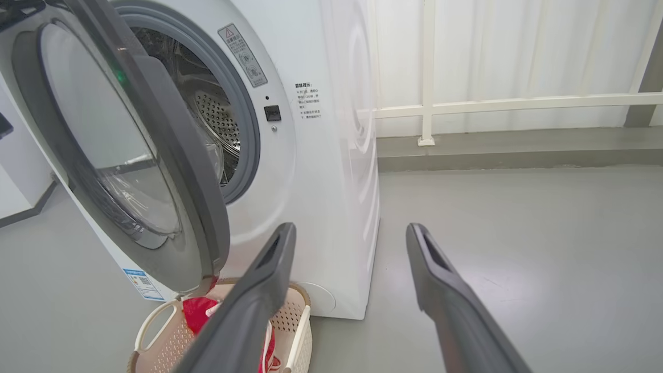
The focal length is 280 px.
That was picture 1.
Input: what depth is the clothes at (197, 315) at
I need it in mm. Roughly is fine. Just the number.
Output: 552
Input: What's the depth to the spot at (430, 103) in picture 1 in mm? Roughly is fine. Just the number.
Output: 1115
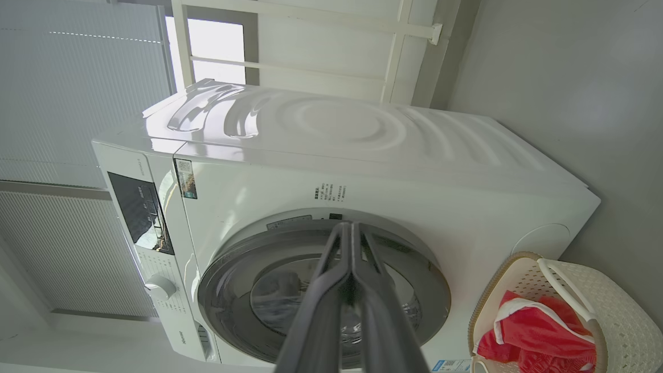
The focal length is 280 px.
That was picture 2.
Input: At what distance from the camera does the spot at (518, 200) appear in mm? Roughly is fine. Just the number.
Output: 406
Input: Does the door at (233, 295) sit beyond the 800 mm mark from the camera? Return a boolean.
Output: false
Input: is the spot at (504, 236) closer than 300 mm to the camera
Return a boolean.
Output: false
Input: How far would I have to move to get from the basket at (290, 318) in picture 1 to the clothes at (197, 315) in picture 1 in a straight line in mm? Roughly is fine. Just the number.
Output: 183
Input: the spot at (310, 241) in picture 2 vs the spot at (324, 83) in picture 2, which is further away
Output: spot at (324, 83) in picture 2
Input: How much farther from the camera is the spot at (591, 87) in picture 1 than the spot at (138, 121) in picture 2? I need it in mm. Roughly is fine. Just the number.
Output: 582
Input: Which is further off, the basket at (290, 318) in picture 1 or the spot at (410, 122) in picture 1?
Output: spot at (410, 122) in picture 1
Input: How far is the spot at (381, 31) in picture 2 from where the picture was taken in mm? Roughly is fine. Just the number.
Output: 1036
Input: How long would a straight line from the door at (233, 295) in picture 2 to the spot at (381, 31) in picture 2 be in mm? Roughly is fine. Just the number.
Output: 1011
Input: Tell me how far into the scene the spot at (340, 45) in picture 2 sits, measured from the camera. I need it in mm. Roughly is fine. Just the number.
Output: 1105
